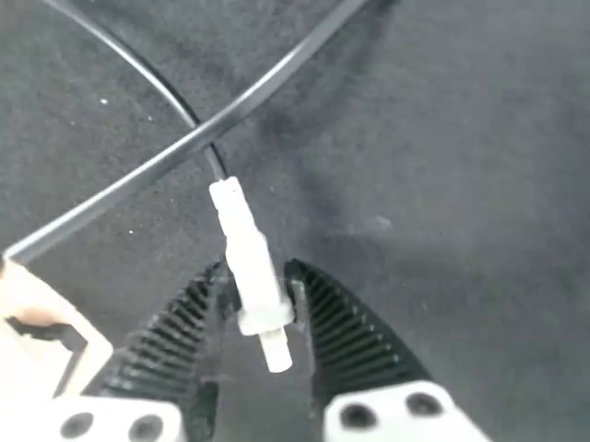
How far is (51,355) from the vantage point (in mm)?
184

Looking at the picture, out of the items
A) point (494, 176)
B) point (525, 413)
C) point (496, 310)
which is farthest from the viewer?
point (525, 413)

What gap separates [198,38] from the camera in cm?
11.8

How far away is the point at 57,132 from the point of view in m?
0.137

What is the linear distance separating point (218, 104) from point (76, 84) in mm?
44

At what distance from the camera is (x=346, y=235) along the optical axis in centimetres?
14.4

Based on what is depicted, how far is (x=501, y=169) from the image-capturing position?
0.415 ft

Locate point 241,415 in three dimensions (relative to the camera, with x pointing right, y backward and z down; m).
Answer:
(-0.023, -0.201, 0.096)

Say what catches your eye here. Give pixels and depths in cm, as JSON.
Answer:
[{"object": "white plug", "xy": [252, 267], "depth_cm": 11.4}]

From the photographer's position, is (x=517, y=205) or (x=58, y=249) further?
(x=58, y=249)

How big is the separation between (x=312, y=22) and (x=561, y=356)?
0.151m

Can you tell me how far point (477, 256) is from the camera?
0.142m

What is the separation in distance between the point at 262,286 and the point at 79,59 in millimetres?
86

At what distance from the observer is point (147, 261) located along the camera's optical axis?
16.0 cm

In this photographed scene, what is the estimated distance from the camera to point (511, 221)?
5.29 inches

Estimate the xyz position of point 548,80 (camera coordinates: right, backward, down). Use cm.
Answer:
(6.9, -11.3, -3.6)

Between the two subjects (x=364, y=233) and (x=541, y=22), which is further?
(x=364, y=233)

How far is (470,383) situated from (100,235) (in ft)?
0.518
